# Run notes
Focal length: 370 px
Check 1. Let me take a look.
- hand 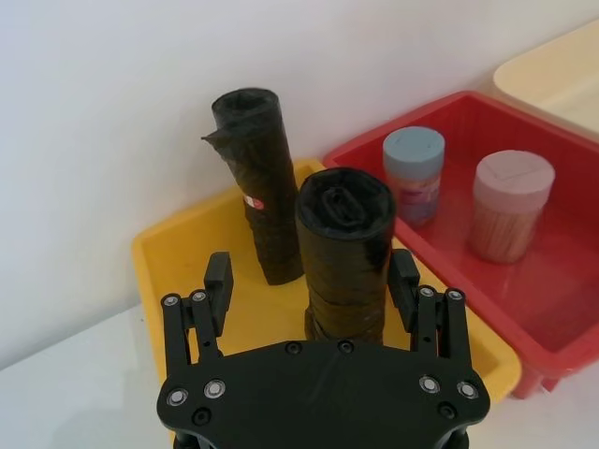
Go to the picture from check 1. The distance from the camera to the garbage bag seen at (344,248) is 149 mm.
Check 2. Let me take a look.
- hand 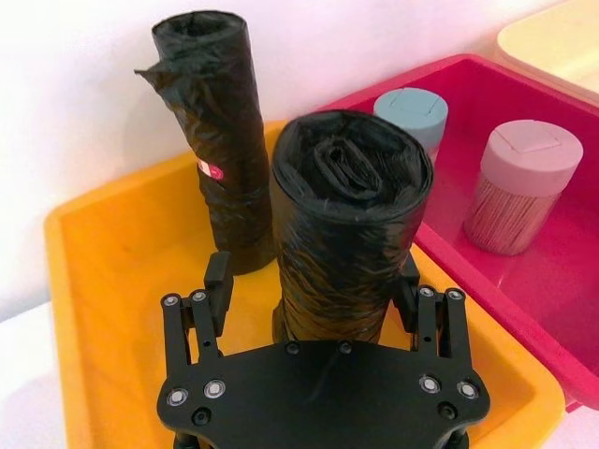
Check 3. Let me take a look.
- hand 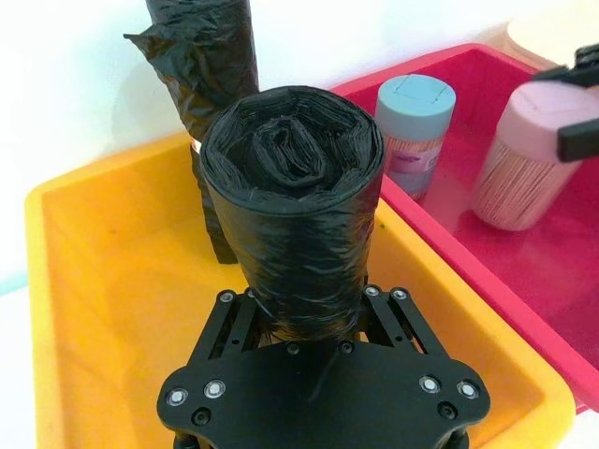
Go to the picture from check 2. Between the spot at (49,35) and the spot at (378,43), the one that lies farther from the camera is the spot at (378,43).
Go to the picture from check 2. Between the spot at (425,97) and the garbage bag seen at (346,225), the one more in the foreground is the garbage bag seen at (346,225).
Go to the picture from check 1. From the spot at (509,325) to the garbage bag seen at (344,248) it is 119 mm.
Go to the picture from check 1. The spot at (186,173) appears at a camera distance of 301 mm.
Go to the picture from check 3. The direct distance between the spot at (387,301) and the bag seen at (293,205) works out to 83 mm.
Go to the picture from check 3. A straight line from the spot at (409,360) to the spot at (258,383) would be 45 mm long.
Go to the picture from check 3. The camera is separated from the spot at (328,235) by 93 mm.
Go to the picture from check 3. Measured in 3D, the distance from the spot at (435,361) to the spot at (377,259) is 101 mm.
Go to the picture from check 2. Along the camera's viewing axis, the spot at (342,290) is 113 mm out.
